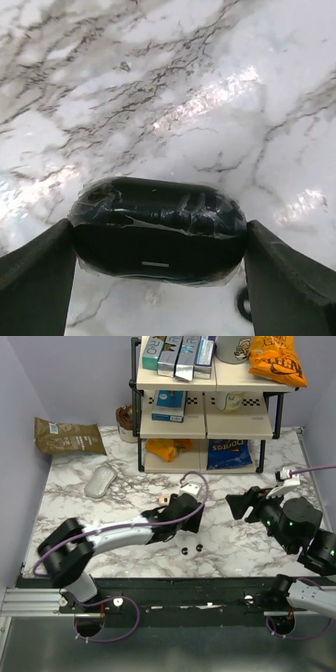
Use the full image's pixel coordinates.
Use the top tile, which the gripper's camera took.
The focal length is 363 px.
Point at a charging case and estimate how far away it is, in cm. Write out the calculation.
Location: (156, 240)
Edges: (70, 222), (246, 240)
Size in pixels = √((246 − 70)² + (240 − 222)²) = 177 px
Physical size ≈ 6.4 cm
Distance = focal length × physical size / size in pixels = 363 × 6.4 / 177 = 13.1 cm
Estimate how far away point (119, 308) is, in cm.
22.3
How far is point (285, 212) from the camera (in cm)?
23.7
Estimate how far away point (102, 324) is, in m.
0.222
